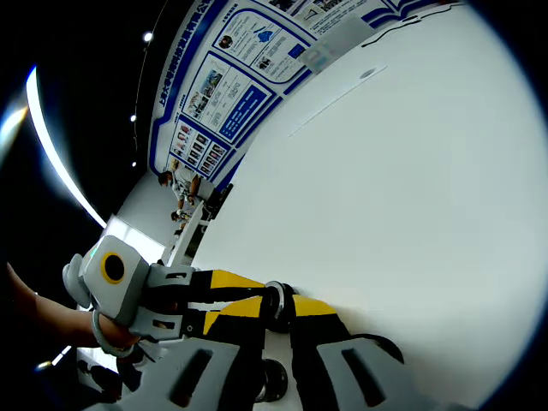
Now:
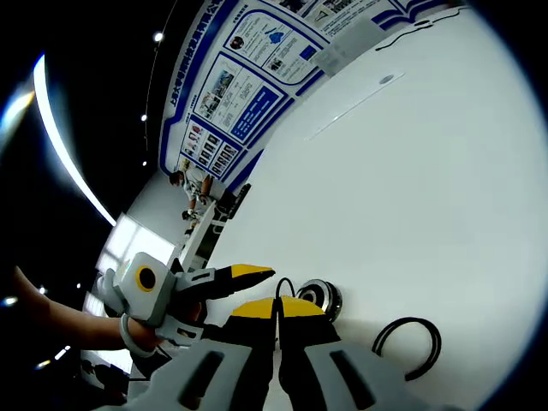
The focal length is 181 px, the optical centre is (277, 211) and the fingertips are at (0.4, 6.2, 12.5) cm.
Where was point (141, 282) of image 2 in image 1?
[107, 272]
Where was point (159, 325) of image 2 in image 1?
[130, 324]
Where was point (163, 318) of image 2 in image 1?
[133, 316]
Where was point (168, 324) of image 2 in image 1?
[140, 322]
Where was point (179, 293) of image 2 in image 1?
[151, 288]
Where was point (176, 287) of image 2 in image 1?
[149, 280]
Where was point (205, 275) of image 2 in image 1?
[182, 274]
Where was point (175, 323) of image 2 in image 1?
[150, 316]
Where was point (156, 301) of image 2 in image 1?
[125, 296]
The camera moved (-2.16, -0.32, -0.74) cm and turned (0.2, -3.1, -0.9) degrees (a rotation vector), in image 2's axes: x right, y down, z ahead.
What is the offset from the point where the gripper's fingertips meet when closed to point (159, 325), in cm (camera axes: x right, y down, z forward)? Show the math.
In image 1: (130, 324)
Lens distortion: too large to triangulate
Depth ≈ 13.6 cm
Right of the camera ≈ -12.8 cm
Down from the camera ≈ 12.4 cm
Offset = (right, down, depth) - fingertips = (-12.8, 12.4, 13.6) - (0.4, 6.2, 12.5) = (-13.2, 6.2, 1.1) cm
Between the fingers? no
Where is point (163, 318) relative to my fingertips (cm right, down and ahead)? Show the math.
In image 1: (133, 316)
Lens distortion: too large to triangulate
Depth ≈ 14.4 cm
Right of the camera ≈ -12.6 cm
Down from the camera ≈ 11.9 cm
Offset = (right, down, depth) - fingertips = (-12.6, 11.9, 14.4) - (0.4, 6.2, 12.5) = (-13.0, 5.7, 1.9) cm
Between the fingers? no
